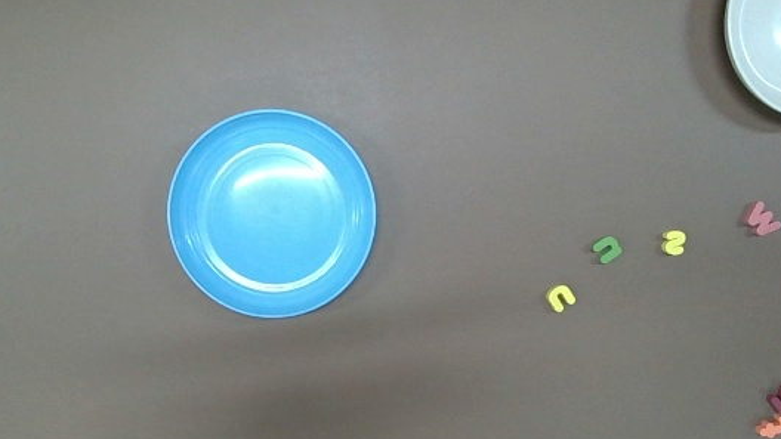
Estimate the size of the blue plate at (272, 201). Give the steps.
Physical size ≈ 19.6 cm
Opposite edges: (272, 110), (272, 317)
Size in the image = 317 − 110 = 207 px
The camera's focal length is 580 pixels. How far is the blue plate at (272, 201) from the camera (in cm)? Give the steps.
Distance = focal length × physical size ÷ size in the image = 580 × 19.6 ÷ 207 = 54.9 cm
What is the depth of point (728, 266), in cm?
58.4
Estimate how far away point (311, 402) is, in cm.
58.6
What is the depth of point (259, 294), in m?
0.56
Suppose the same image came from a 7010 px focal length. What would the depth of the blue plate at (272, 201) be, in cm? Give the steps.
Distance = focal length × physical size ÷ size in the image = 7010 × 19.6 ÷ 207 = 663.7 cm
